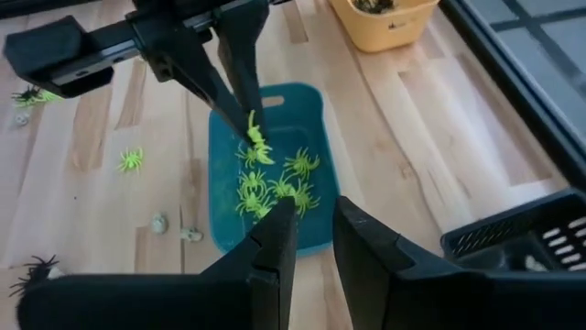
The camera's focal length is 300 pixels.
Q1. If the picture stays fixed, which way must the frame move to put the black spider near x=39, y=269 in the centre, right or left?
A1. left

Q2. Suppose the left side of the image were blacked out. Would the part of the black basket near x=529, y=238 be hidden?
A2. no

